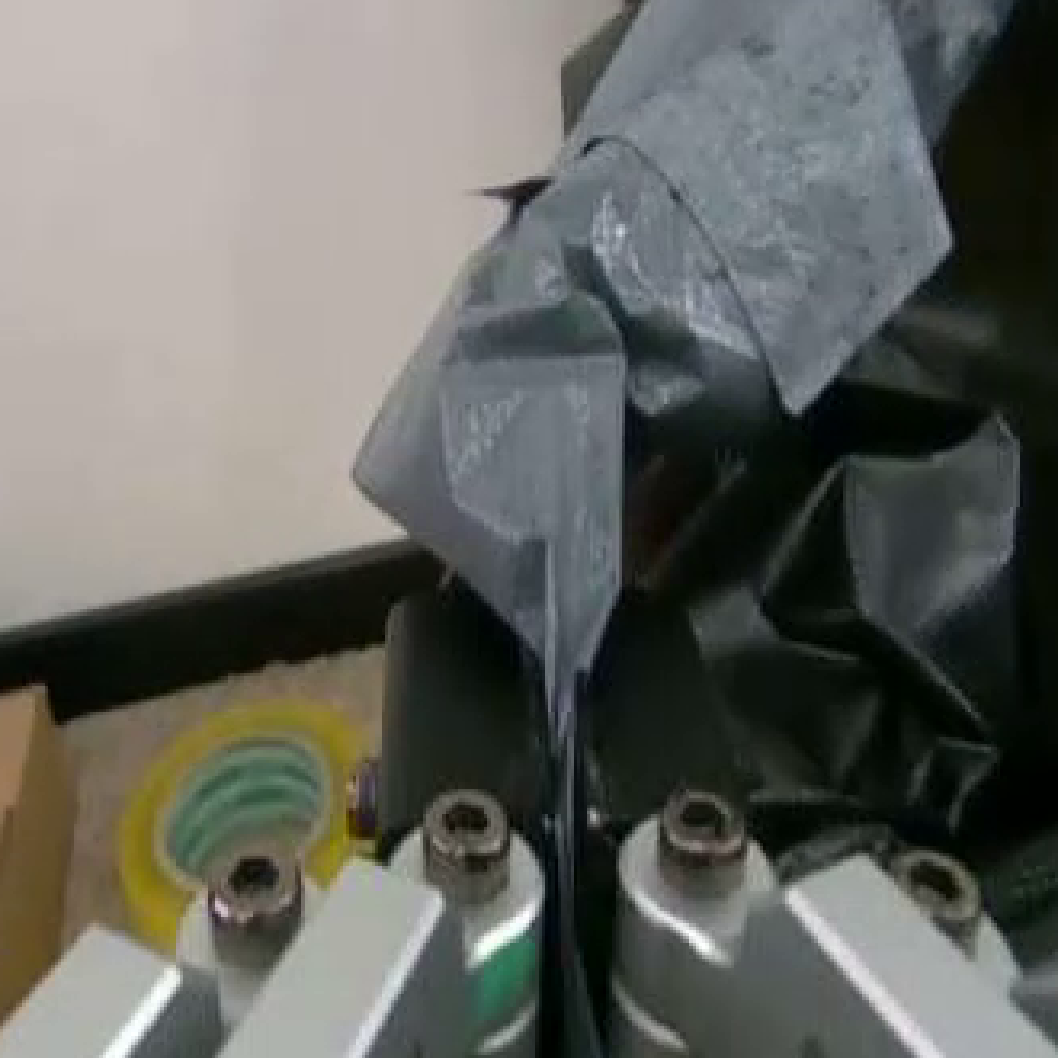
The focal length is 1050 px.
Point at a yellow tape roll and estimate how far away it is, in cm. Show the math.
Location: (258, 767)
Edge pixels: (120, 865), (357, 758)
Size in the image = sqrt((357 - 120)^2 + (865 - 758)^2) = 260 px
True size ≈ 11.7 cm
Depth = focal length * true size / size in the image = 1050 * 11.7 / 260 = 47.2 cm
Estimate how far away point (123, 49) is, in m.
0.485
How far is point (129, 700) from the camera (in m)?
0.621
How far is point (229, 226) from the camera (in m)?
0.522
